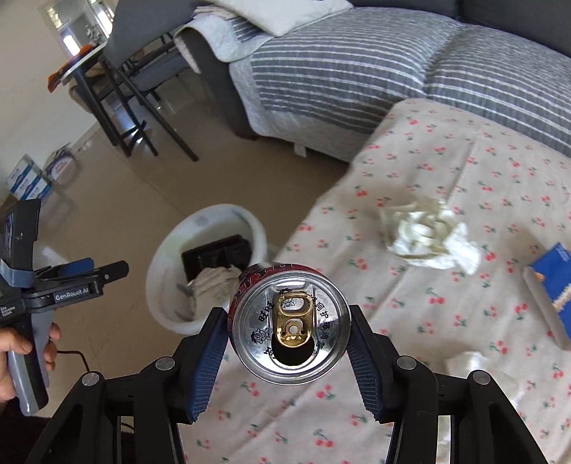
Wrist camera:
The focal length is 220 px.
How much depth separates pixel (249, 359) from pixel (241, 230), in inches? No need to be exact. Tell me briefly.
Approximately 10 in.

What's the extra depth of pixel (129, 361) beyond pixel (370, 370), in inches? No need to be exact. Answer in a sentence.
The gap is 21 in.

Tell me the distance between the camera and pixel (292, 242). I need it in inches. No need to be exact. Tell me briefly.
Somewhere near 11 in.

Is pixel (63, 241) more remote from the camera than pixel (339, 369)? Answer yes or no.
Yes.

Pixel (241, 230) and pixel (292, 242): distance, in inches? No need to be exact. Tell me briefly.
Close to 4 in.

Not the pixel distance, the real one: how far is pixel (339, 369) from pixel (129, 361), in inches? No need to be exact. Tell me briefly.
Close to 28 in.

